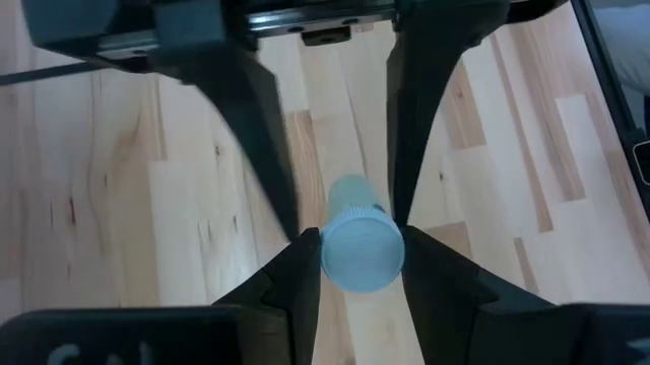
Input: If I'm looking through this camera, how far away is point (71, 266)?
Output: About 0.322 m
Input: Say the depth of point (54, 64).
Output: About 0.359 m
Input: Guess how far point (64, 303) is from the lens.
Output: About 0.316 m
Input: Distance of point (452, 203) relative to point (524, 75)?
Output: About 0.169 m
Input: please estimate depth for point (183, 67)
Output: About 0.100 m
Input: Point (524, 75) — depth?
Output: About 0.361 m
